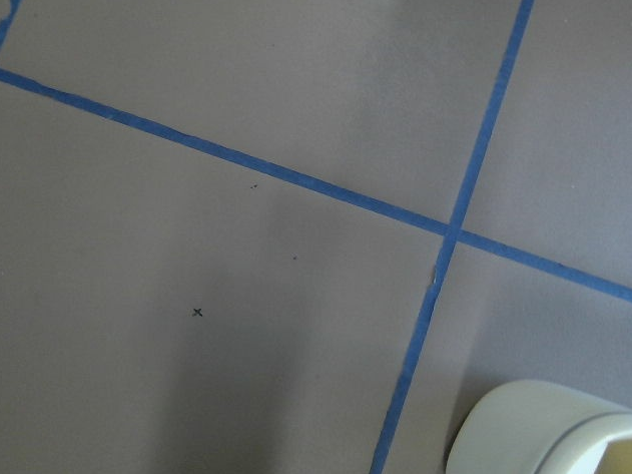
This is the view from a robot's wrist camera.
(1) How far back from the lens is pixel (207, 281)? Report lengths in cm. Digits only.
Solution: 36.1
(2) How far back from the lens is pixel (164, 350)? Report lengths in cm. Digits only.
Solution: 35.6
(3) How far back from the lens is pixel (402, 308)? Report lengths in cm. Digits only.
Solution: 36.0
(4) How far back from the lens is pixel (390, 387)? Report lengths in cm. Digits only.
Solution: 35.4
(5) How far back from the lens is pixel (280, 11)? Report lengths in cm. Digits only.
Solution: 38.4
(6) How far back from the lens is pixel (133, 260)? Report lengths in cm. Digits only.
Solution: 36.2
